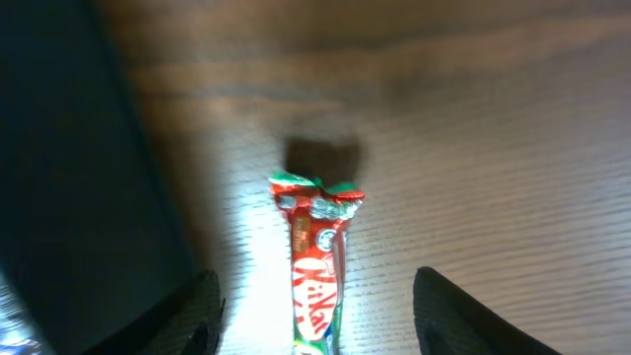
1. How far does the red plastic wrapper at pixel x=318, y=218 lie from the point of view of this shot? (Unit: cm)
13.0
